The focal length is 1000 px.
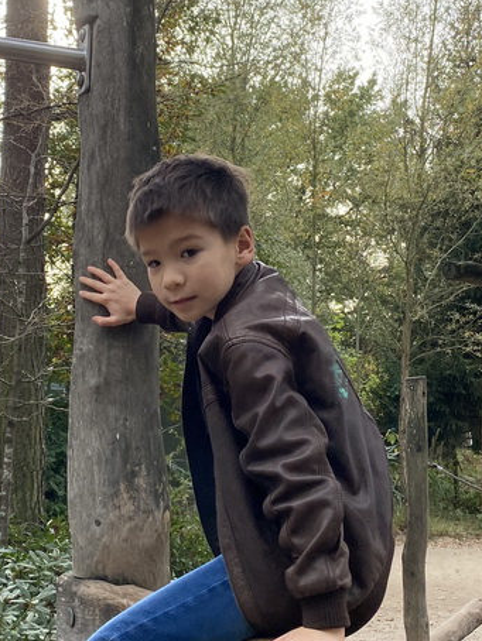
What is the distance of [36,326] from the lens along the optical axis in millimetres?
5115

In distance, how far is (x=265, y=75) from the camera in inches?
347

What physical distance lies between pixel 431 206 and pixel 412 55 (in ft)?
6.06

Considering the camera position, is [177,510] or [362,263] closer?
[177,510]

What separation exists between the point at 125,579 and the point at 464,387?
1478 centimetres

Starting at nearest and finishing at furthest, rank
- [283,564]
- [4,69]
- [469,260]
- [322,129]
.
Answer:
[283,564] → [4,69] → [322,129] → [469,260]

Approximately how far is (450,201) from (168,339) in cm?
651

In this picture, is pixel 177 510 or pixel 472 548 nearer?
pixel 177 510

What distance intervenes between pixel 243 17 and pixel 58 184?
131 inches

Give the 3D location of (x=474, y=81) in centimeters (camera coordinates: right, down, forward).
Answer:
(258, -266, 1100)

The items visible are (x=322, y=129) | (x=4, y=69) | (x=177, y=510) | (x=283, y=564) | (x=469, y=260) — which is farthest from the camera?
(x=469, y=260)

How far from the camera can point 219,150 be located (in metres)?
8.57

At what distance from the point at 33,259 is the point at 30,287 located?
0.16 meters

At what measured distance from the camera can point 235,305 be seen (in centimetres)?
154

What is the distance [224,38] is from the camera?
328 inches

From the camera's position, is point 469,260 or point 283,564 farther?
point 469,260

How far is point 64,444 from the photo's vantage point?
8251 millimetres

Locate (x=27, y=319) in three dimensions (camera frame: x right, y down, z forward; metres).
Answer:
(-1.11, -0.01, 5.19)

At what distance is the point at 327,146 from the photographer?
1159cm

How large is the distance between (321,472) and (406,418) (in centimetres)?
632

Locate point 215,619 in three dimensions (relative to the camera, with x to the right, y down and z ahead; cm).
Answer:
(-4, 43, 153)

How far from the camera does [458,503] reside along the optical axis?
15.4 metres

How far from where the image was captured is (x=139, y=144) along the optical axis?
199 cm
